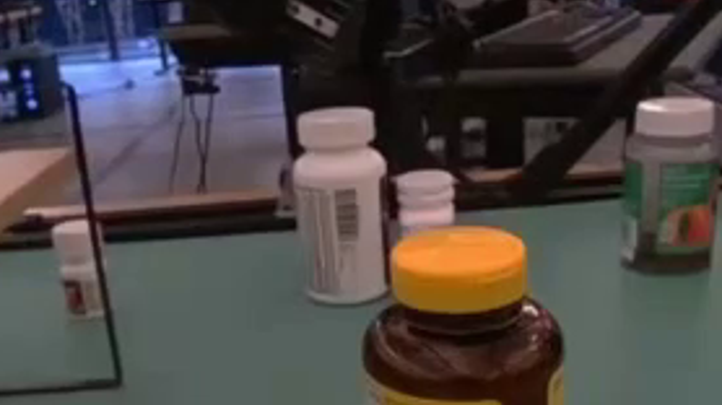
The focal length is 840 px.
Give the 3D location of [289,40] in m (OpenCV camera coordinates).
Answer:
(-0.048, -0.107, 0.577)

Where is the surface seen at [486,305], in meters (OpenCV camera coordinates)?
(0.042, 0.034, 0.280)

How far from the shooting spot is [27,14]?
4.341 metres

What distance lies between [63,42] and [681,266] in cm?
417.8

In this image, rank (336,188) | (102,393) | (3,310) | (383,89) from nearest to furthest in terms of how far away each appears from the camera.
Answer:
(102,393), (336,188), (3,310), (383,89)

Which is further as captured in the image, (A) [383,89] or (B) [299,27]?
(A) [383,89]

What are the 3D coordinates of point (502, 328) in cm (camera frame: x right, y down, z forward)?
(4.8, 4.3, 28.7)

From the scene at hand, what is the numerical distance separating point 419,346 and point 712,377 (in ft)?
0.819

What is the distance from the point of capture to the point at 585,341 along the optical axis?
512 millimetres

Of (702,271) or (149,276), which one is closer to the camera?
(702,271)

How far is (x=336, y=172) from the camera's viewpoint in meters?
0.562

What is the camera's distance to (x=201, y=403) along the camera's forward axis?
47.0cm

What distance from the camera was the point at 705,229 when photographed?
0.593m

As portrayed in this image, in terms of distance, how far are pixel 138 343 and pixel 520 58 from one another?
740 mm

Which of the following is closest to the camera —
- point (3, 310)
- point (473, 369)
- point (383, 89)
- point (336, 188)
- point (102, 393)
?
point (473, 369)

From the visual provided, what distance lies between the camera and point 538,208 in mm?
759

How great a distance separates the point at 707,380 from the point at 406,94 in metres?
0.360

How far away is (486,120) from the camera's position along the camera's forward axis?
3.974 ft

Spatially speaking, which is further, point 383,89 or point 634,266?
point 383,89

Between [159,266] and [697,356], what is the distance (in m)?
0.425

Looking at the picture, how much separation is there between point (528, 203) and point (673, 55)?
16.7cm

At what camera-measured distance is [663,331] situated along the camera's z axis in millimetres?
517

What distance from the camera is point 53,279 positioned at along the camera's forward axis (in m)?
0.691
